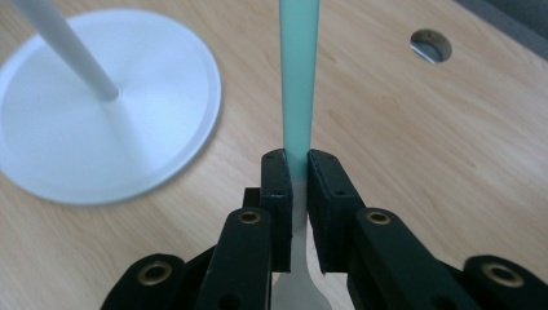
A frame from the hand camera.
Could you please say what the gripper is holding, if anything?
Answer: A long teal and whitish object
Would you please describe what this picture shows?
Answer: A black gripper holds a long teal and whitish object above a light wood-grain table, with a round white base with a pole on the left and a round hole in the tabletop on the right.
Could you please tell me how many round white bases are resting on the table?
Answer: There is one round white base on the table.
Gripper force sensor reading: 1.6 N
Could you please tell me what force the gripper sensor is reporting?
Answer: 1.6 N
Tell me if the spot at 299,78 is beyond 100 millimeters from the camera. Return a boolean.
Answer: false
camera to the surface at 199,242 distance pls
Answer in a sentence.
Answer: The distance between the lens and the surface at 199,242 is 230 millimeters.
